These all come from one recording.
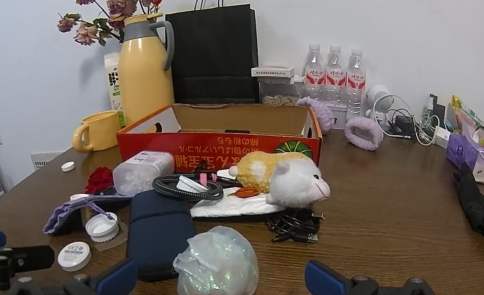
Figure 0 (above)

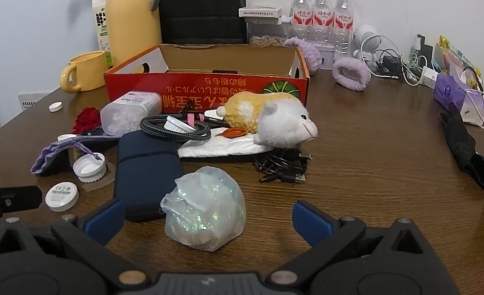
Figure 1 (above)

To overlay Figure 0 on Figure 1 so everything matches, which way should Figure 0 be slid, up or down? up
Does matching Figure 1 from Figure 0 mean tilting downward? yes
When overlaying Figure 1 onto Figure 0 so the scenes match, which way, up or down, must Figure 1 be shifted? down
